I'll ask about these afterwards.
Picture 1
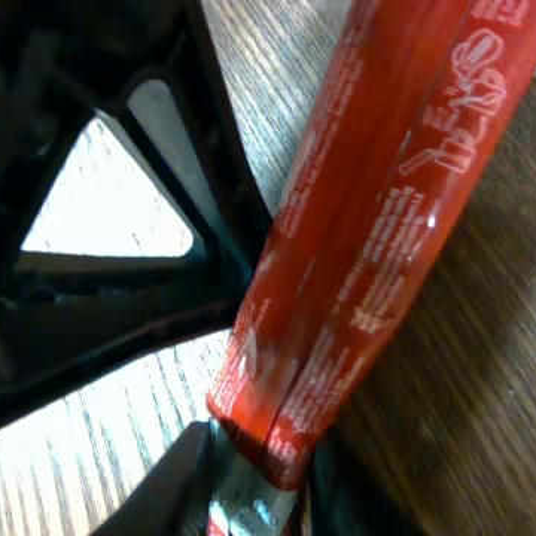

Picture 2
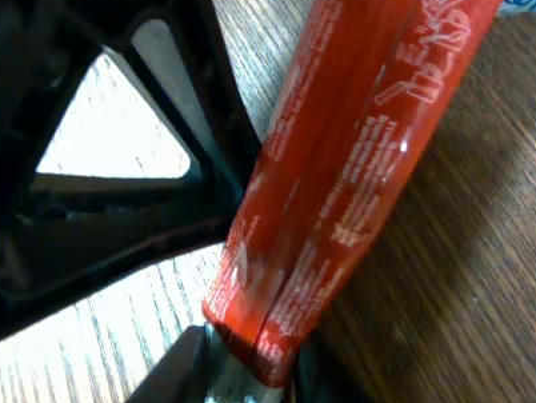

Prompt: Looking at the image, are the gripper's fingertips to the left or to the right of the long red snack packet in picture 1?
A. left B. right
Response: A

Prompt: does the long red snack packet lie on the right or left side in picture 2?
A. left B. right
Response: B

